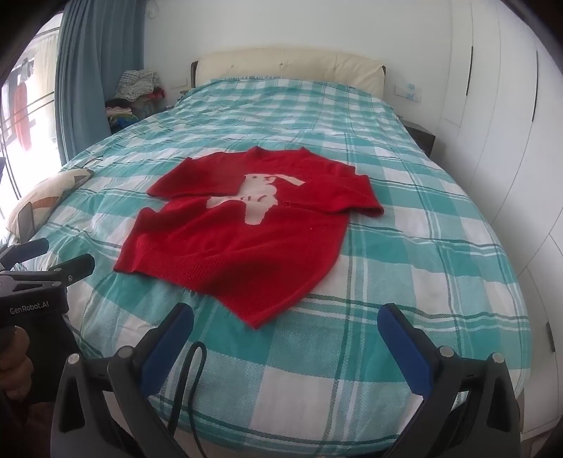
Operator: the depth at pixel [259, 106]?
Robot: About 117.6 centimeters from the camera.
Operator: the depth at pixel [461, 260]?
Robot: About 29.9 centimeters from the camera.
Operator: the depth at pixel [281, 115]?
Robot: About 103.8 centimeters from the camera.
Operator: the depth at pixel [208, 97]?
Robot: About 133.0 centimeters from the camera.
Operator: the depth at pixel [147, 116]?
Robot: About 170.5 centimeters from the camera.
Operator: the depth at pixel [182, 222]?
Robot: About 33.7 centimeters from the camera.
